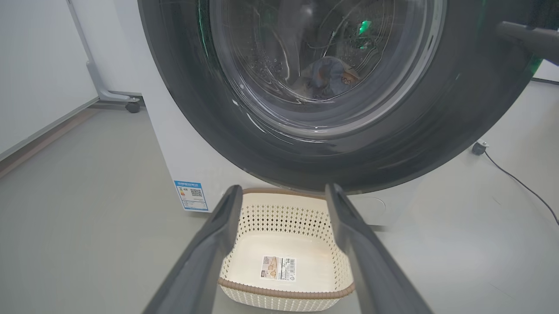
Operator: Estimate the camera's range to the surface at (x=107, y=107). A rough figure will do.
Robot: About 105 cm
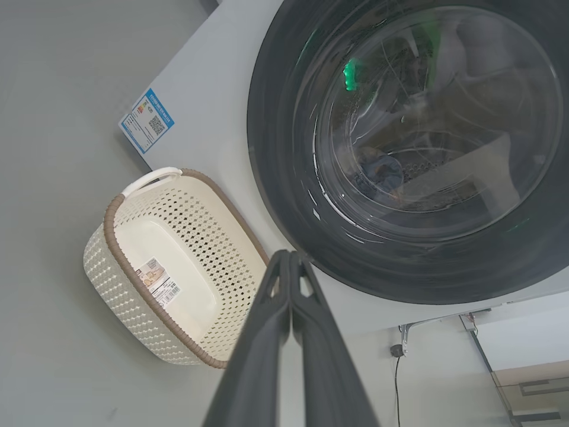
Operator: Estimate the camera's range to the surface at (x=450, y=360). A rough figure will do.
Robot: About 188 cm
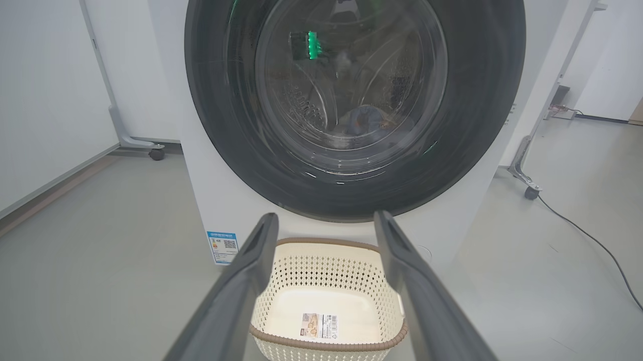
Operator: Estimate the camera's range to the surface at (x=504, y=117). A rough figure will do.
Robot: About 35 cm
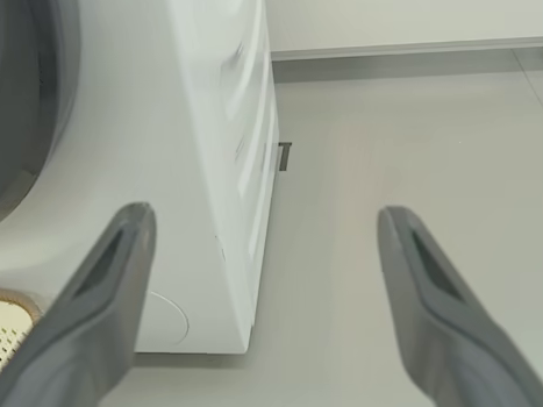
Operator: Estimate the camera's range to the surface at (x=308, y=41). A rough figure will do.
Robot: About 103 cm
